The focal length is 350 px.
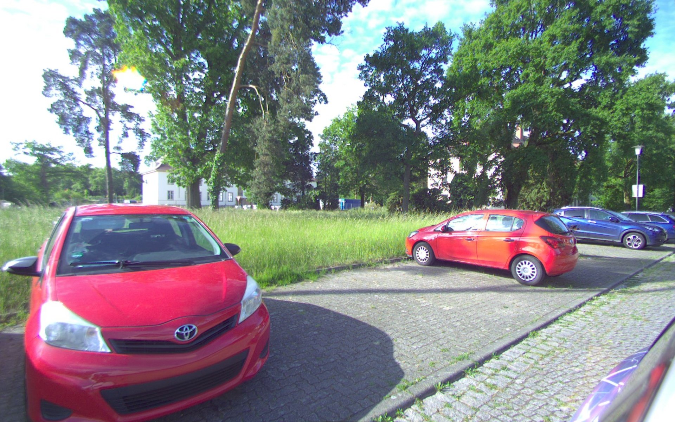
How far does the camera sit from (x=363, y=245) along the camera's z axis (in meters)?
9.52

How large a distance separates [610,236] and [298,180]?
43.2 m

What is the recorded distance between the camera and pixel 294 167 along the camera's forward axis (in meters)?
54.8

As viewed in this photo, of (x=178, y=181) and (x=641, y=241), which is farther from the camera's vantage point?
(x=178, y=181)

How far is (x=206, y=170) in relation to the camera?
27468 mm

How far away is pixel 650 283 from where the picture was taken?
7269 millimetres

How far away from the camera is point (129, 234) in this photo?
5.19m

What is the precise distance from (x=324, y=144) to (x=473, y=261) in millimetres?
46392

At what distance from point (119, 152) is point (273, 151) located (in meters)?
25.9

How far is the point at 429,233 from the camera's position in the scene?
29.1ft

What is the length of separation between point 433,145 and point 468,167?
509 centimetres

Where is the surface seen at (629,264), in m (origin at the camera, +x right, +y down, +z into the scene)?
(8.06, 1.52, 9.51)

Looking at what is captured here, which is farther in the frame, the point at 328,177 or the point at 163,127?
the point at 328,177

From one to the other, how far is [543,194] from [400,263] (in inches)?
1948

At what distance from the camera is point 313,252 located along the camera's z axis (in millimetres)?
8453

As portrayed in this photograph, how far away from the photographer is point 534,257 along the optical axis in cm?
699

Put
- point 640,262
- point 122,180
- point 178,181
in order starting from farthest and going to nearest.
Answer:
point 122,180
point 178,181
point 640,262

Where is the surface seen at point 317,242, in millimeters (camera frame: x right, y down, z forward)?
(-399, 895, 9131)

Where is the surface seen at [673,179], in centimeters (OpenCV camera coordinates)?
(5284, -416, 5416)

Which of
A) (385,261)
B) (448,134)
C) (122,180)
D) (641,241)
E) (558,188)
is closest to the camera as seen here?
(385,261)

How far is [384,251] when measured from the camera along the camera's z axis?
952 cm

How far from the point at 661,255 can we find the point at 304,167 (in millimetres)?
47939
